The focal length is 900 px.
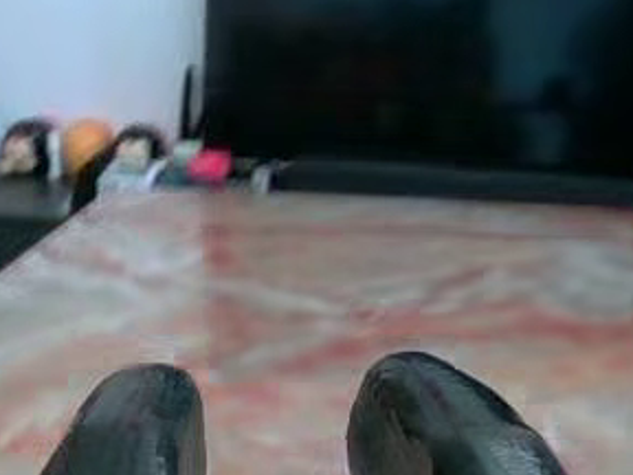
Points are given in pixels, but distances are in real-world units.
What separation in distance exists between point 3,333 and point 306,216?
0.392 m

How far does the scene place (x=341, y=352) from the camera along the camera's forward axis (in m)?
0.508

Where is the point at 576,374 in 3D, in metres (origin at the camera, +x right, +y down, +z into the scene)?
(0.140, 0.075, 0.496)

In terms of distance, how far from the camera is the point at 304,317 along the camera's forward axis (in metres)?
0.564

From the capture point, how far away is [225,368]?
477 millimetres

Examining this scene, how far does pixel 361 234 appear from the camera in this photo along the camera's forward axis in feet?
2.597

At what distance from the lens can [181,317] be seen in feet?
1.811

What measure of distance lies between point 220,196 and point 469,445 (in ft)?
2.787

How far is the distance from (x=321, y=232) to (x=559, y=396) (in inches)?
14.07

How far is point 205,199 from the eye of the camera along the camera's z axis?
90.2 centimetres

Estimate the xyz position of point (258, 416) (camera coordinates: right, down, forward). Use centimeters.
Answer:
(-2.8, 8.6, 42.1)

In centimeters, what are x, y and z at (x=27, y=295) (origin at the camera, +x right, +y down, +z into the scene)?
(-19.0, 3.8, 57.5)

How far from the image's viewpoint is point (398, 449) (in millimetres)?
85

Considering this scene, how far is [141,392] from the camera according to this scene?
8.9 centimetres

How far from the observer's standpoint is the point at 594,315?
1.972 ft
